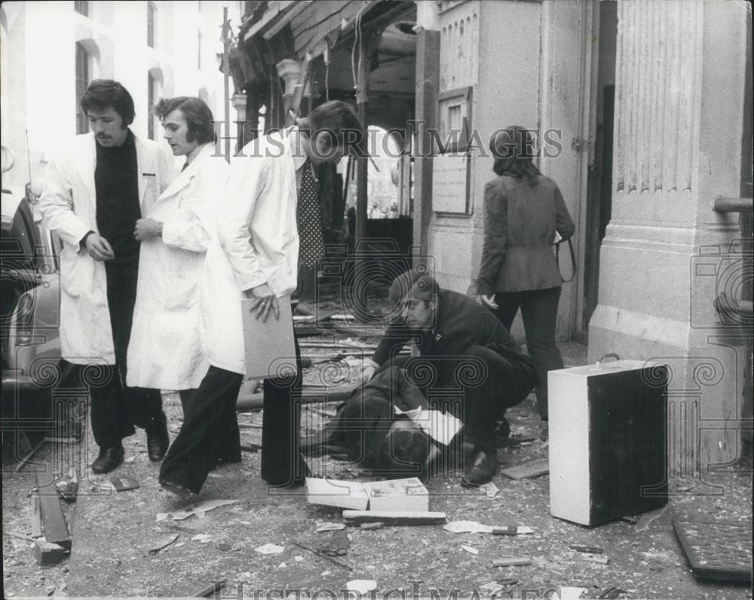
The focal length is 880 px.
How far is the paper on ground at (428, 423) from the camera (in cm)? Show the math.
Edges: (394, 406), (450, 443)
True size ~ 35.7 cm
Size in the image = sqrt((450 - 394)**2 + (443 - 406)**2) = 67 px
Distance from the camera = focal length * true size / size in the image = 880 * 35.7 / 67 = 468.9 cm
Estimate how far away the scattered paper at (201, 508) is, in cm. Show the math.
Edges: (171, 520), (233, 499)
True size ~ 31.1 cm
Size in the image = sqrt((233 - 171)**2 + (520 - 499)**2) = 65 px
Distance from the camera = focal length * true size / size in the image = 880 * 31.1 / 65 = 421.0 cm
